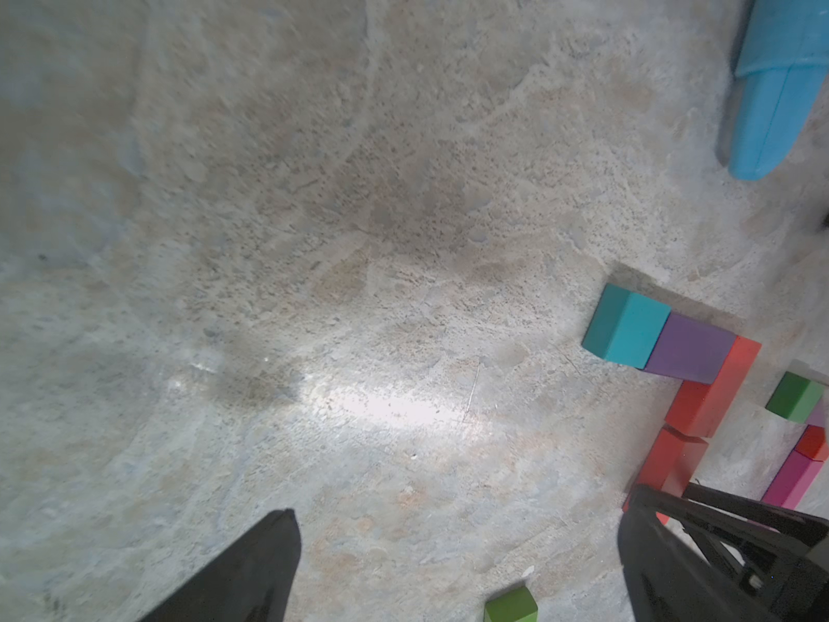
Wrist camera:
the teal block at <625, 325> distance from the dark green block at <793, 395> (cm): 19.5
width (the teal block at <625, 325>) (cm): 3.1
